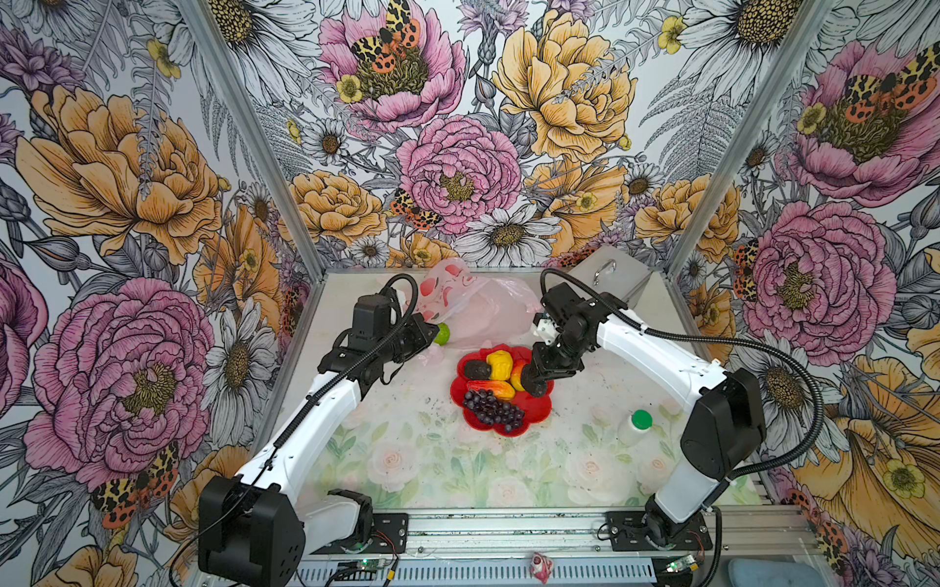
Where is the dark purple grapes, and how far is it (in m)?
(488, 408), 0.876 m
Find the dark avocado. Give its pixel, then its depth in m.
(476, 370), 0.909 m
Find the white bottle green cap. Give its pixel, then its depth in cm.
(635, 426), 80.4 cm
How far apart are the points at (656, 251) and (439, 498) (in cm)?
100.4
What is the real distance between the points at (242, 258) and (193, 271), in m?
0.158
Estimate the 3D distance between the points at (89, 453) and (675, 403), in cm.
113.2
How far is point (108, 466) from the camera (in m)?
0.566
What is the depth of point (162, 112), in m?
0.666
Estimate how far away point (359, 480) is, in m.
0.818
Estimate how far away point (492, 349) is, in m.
0.959
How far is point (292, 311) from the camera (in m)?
1.130
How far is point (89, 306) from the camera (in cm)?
53.9
